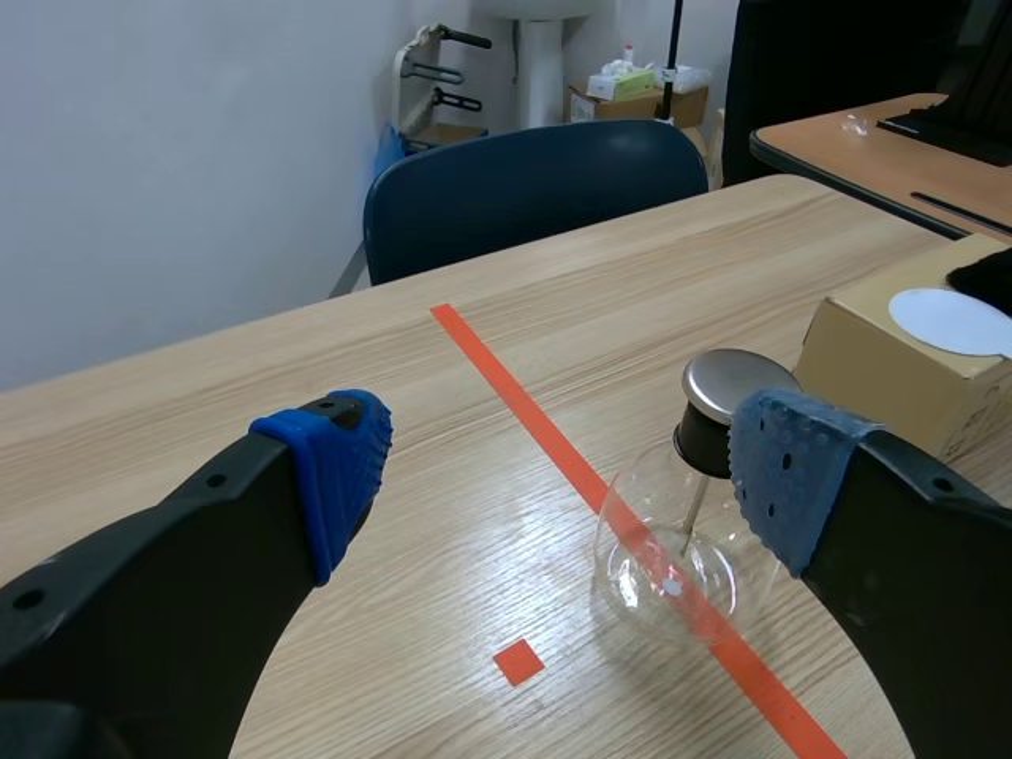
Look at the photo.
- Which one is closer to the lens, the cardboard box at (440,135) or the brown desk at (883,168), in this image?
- Should be the brown desk.
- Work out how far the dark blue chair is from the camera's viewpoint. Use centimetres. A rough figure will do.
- The dark blue chair sits about 64cm away.
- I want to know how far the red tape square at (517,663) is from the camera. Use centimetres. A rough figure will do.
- The camera is 32cm from the red tape square at (517,663).
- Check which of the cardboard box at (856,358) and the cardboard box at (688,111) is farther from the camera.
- That's the cardboard box at (688,111).
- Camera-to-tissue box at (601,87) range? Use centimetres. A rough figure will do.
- 205cm or so.
